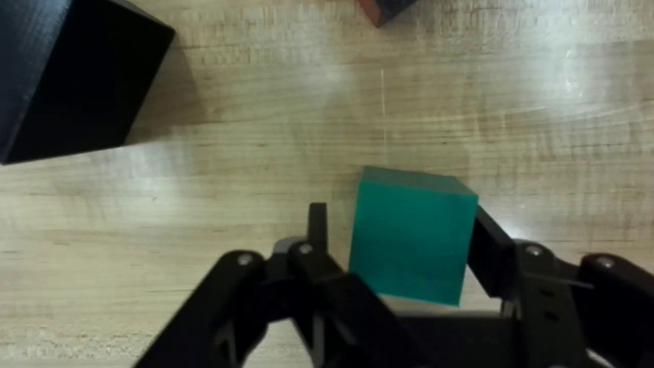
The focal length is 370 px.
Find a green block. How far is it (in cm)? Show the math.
Position in the image: (414, 240)
Edge pixels: (353, 224), (469, 244)
Span in the image = √((469 - 353)² + (244 - 224)²) = 118 px
True span ≈ 4.3 cm
Depth = focal length × true span / span in the image = 370 × 4.3 / 118 = 13.5 cm
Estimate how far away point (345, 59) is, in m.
0.179
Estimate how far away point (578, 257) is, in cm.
18.9
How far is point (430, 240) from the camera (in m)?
0.139
